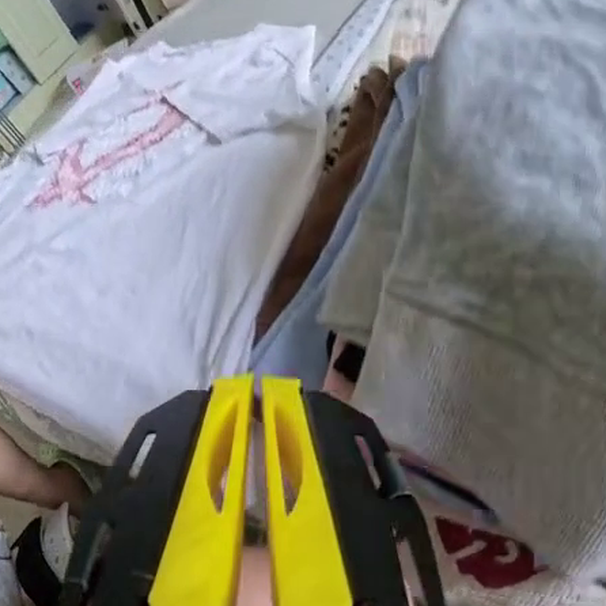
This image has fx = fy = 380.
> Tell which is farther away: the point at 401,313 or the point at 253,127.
point at 253,127
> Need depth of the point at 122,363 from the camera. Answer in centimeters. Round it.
28
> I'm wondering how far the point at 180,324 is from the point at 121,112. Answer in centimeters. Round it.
42
